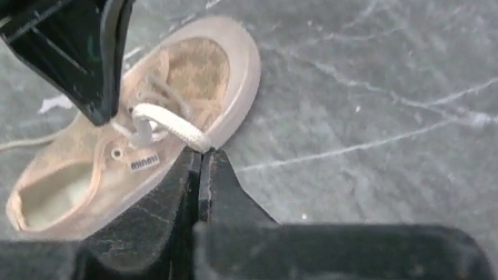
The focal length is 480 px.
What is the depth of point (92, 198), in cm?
35.6
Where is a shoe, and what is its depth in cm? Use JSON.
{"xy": [100, 167], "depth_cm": 35.8}
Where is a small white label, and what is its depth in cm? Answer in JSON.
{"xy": [142, 163], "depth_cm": 37.0}
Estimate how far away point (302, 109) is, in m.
0.440
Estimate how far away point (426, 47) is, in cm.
45.3
